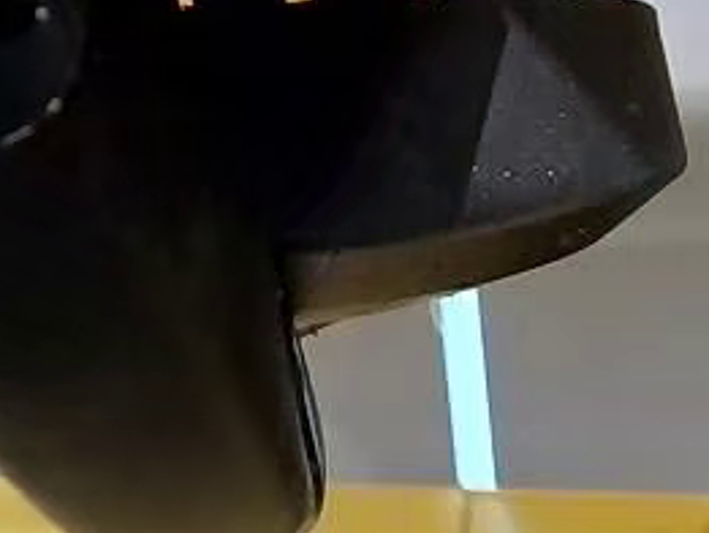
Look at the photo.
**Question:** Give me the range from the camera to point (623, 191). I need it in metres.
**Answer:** The depth is 0.091m.

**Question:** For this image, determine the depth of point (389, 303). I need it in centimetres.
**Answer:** 9.0cm.

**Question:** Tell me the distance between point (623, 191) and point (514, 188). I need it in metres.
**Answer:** Estimated: 0.014m.

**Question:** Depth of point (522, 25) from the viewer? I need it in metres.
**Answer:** It's about 0.085m away.

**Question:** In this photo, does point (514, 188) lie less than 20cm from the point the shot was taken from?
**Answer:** Yes

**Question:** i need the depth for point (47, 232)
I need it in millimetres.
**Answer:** I'd say 60mm.

